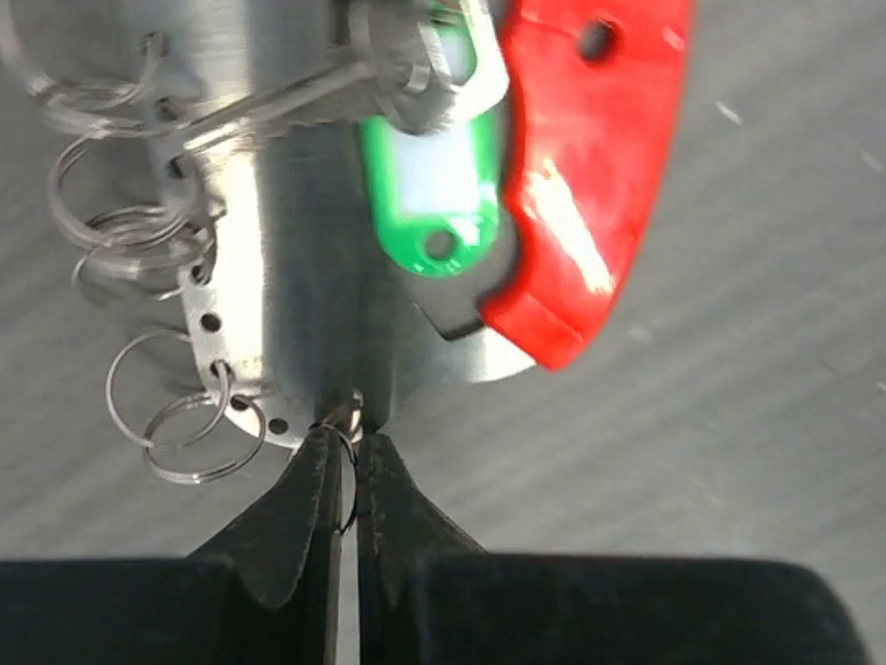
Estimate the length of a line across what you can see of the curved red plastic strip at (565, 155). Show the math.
Real size ~ 2.5 cm
Endpoints: (511, 150), (665, 167)
Size in the image = sqrt((665 - 511)**2 + (167 - 150)**2) = 155 px
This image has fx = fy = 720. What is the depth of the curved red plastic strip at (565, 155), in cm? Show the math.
Depth = focal length * real size / size in the image = 720 * 2.5 / 155 = 11.6 cm
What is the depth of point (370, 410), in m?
0.14
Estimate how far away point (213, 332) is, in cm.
13.6
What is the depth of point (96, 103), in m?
0.12
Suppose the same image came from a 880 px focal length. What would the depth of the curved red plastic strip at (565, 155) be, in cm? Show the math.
Depth = focal length * real size / size in the image = 880 * 2.5 / 155 = 14.2 cm
